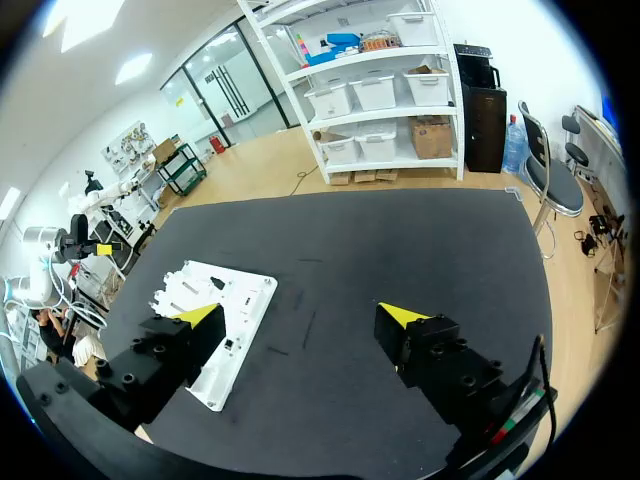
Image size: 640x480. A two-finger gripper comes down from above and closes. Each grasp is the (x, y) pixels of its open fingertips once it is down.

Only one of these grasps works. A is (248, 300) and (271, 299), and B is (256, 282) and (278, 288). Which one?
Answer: A

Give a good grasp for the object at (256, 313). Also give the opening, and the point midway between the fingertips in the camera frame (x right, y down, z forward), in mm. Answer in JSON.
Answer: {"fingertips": [[241, 305], [276, 304]], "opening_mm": 69, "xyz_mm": [-83, 117, 327]}

